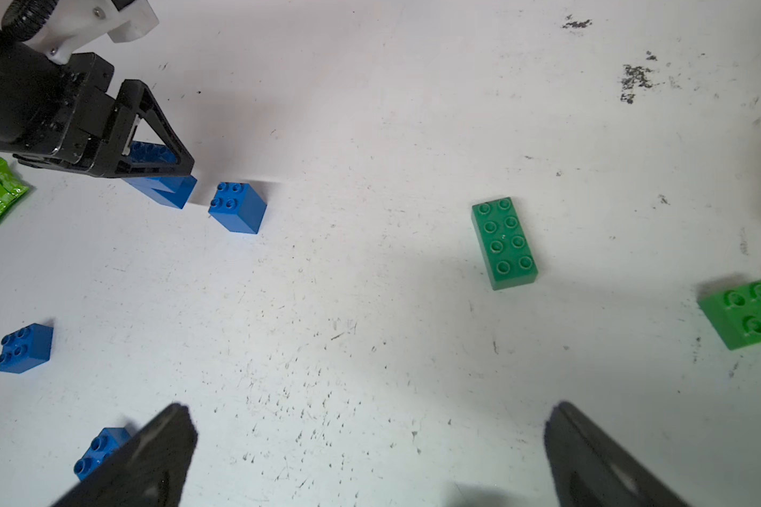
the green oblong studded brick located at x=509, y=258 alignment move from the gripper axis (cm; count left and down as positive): [-10.4, 6.1]
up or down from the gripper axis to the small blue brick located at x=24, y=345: down
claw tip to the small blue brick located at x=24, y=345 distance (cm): 39.8
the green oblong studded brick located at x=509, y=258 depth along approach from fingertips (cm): 16.9
